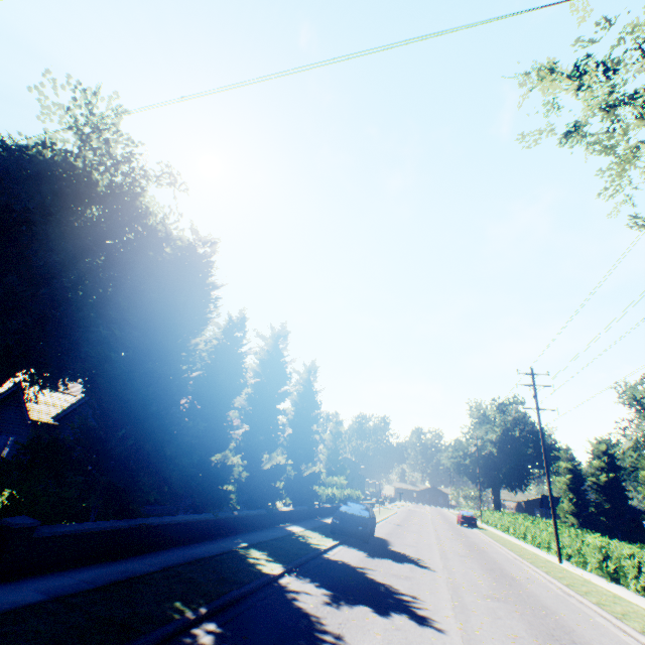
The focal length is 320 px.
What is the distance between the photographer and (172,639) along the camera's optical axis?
489cm

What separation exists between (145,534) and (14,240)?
29.8 ft

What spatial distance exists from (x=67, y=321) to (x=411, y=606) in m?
13.8

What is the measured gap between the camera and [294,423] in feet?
74.4

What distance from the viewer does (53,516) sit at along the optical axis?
670 centimetres

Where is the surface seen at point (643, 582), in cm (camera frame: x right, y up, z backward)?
(1291, -1044, -1297)

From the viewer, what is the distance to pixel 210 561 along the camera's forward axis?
8570mm

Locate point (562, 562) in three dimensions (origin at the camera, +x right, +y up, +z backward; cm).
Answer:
(1421, -1421, -1906)

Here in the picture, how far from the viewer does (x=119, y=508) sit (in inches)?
342

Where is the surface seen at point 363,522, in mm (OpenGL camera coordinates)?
(2013, -9867, -15906)

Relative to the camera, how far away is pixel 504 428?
6247 centimetres

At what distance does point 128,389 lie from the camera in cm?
962

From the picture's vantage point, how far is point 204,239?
1274 centimetres

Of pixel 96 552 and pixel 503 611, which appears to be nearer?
pixel 96 552

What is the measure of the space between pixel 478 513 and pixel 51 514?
65.3 m

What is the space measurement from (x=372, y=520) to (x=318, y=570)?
27.6 ft

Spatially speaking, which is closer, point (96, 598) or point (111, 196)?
point (96, 598)

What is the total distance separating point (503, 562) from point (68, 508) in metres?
19.4

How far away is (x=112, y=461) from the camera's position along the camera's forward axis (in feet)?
29.3

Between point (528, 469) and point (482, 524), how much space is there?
30990 mm

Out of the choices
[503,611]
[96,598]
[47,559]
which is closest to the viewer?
[96,598]

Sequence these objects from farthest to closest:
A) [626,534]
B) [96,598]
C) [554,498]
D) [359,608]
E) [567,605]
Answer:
[554,498], [626,534], [567,605], [359,608], [96,598]
